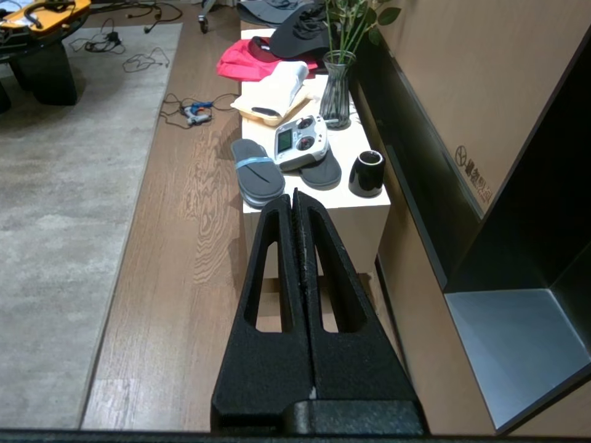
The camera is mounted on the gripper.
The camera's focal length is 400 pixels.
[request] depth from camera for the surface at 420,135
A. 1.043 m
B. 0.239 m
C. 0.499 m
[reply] A
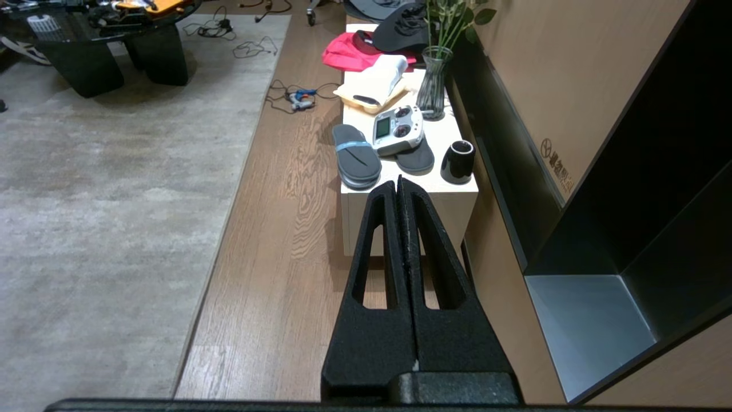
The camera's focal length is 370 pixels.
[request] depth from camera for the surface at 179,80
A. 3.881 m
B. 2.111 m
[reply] B
